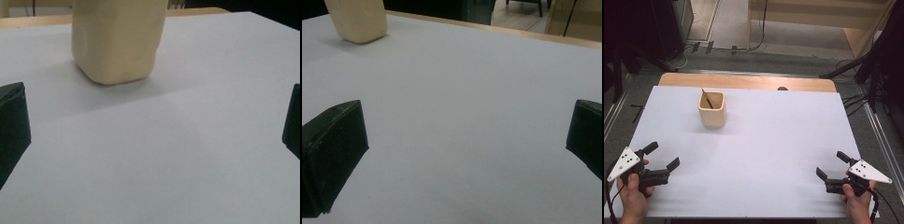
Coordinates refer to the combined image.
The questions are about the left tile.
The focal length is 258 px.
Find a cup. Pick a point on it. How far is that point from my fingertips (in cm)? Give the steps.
Where the fingertips would meet: at (152, 103), depth ≈ 11.2 cm
Cup: at (120, 24), depth ≈ 24.3 cm
Ahead = object depth - fingertip depth = 24.3 - 11.2 = 13.1 cm
Right of the fingertips ≈ -1.8 cm
Down from the fingertips ≈ -6.7 cm
Straight-line distance = √(ahead² + right² + down²) = √(13.1² + (-1.8)² + (-6.7)²) = 14.8 cm
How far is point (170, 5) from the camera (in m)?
1.955
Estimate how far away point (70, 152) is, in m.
0.204
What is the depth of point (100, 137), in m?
0.221
